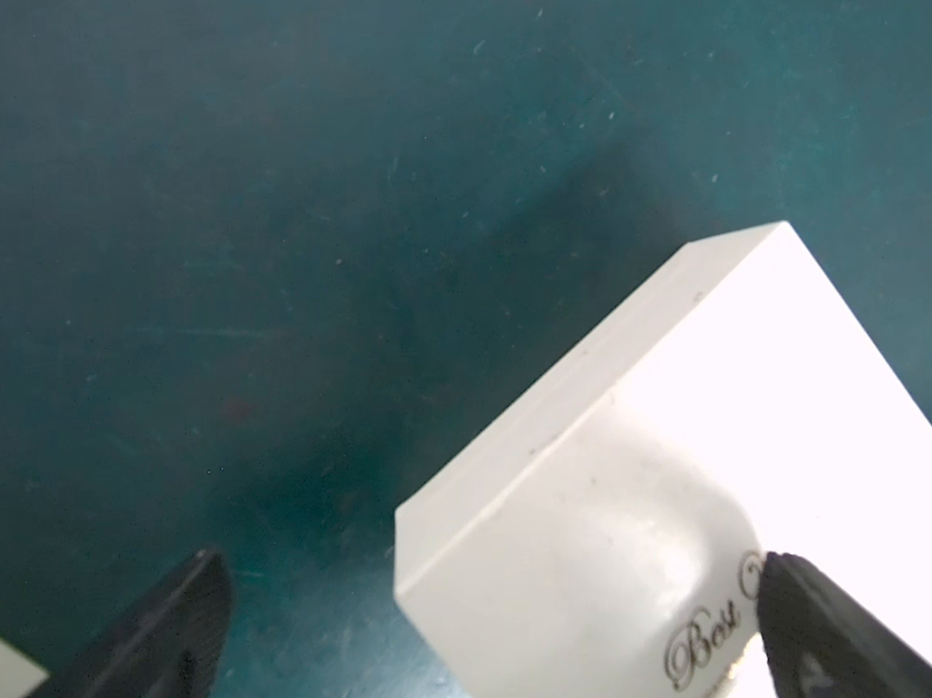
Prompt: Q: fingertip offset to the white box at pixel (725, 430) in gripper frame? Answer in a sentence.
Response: You'd move 38 mm right, 26 mm up and 9 mm forward.

